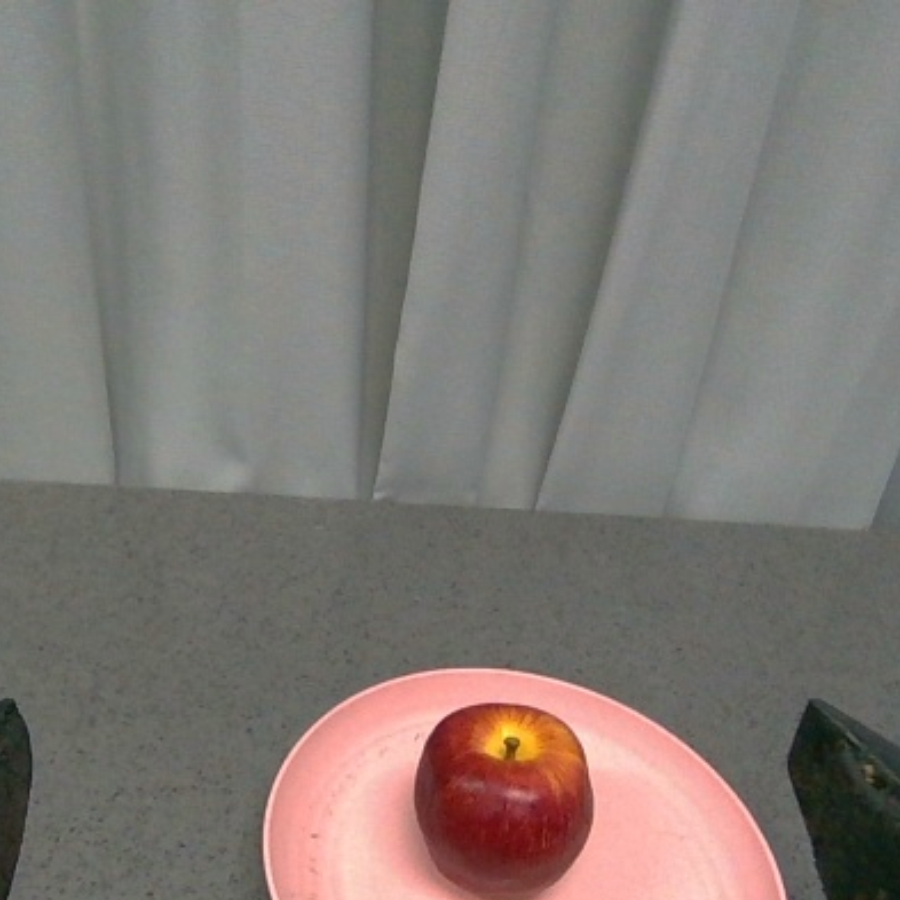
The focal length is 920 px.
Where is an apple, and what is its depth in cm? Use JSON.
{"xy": [504, 791], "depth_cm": 36.5}
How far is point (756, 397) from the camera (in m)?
0.656
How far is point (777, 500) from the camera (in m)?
0.702
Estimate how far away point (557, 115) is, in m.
0.560
